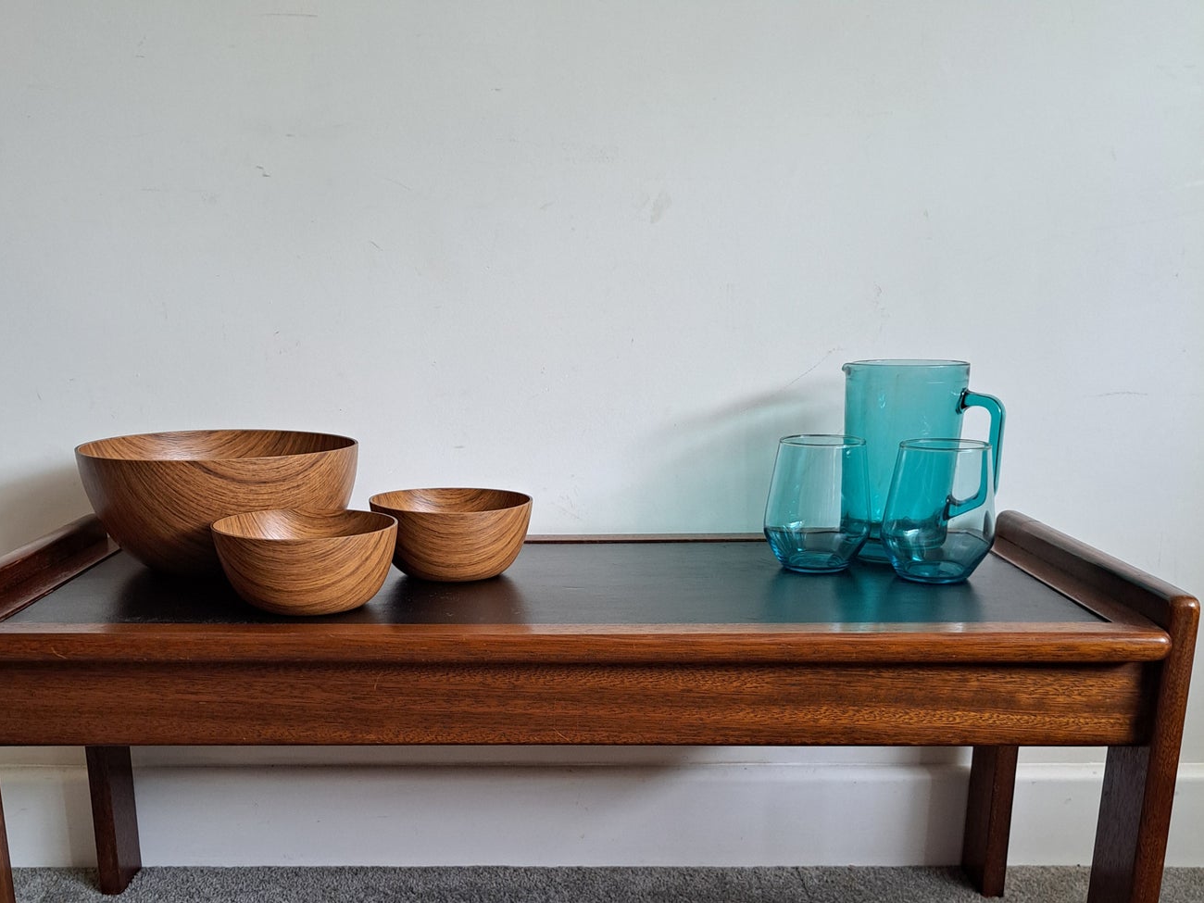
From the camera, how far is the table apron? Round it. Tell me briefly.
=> Roughly 1.4 m.
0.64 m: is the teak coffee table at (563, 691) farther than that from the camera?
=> Yes.
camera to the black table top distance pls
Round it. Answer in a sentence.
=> I'd estimate 1.5 m.
